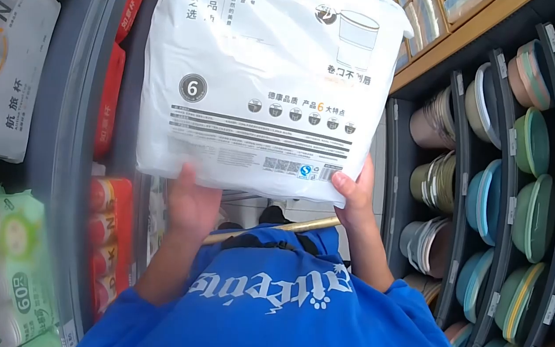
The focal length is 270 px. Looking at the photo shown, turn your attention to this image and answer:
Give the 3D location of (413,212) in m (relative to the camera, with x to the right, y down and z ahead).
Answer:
(1.028, 0.290, 1.838)

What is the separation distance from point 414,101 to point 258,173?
163.3cm

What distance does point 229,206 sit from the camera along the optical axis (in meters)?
1.719

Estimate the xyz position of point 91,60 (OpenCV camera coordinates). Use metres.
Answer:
(-0.269, -0.168, 0.305)

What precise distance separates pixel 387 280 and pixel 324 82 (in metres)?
0.349

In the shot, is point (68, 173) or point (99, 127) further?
point (99, 127)

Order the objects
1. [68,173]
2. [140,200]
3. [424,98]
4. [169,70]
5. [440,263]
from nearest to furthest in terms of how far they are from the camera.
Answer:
[169,70] → [68,173] → [140,200] → [440,263] → [424,98]

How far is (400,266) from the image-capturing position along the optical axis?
1.636 meters

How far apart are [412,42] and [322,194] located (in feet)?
4.655

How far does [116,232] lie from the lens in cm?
49.9

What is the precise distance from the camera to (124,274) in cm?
52.6

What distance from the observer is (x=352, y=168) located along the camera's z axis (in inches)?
13.17

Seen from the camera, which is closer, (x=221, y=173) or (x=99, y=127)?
(x=221, y=173)

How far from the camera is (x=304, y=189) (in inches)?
13.23

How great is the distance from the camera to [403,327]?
0.267 metres

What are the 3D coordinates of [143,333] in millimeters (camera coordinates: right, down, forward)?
(-158, 204, 265)

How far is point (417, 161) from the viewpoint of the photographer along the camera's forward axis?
1708 millimetres

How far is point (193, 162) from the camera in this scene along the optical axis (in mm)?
297

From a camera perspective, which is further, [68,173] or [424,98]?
[424,98]

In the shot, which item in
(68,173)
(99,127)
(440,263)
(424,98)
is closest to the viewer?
(68,173)

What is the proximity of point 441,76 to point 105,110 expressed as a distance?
1525 mm

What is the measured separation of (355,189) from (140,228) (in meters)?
0.524

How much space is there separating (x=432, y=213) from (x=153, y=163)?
229.9cm
